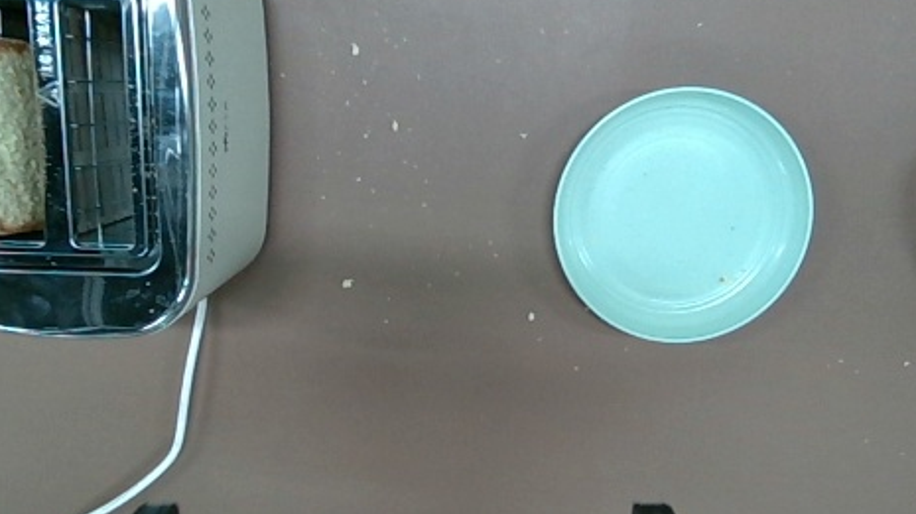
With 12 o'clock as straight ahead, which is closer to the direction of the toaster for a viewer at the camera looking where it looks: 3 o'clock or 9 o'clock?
9 o'clock
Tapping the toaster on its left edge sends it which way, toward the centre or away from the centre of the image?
toward the centre
